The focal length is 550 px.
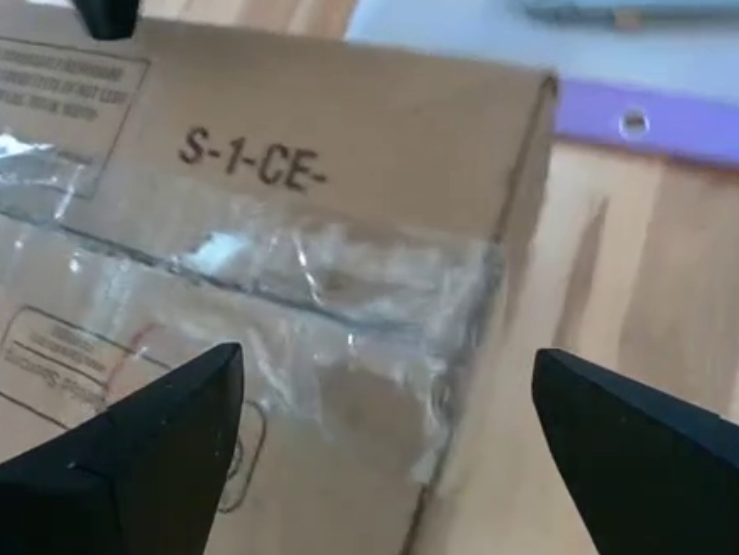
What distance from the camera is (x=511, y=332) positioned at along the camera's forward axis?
25.6 centimetres

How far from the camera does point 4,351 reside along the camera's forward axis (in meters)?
0.150

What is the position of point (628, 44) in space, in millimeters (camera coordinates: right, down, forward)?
(131, -118, 286)

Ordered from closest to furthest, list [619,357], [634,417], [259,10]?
[634,417] → [619,357] → [259,10]

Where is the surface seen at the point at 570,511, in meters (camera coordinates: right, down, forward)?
(0.031, 0.036, 0.086)

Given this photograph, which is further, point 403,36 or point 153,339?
point 403,36

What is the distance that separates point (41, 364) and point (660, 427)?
0.150m

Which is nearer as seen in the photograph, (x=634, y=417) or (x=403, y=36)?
(x=634, y=417)

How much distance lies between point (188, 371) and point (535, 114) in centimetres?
10.3

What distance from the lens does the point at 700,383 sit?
23.7 cm

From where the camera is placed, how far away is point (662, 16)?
0.284m

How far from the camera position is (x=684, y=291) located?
0.817 feet

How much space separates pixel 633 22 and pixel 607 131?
0.063 m

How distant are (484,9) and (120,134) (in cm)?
23.1

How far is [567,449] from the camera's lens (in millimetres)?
87

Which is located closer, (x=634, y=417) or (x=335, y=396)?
(x=634, y=417)

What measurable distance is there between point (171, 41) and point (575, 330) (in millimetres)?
201

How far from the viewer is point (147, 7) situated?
1.246 feet

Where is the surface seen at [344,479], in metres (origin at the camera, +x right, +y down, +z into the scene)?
(-0.006, 0.049, 0.132)

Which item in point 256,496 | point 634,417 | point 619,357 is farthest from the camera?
point 619,357

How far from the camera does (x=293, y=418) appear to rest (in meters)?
0.136

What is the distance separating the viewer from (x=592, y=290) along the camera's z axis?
256mm

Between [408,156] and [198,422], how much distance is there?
92mm
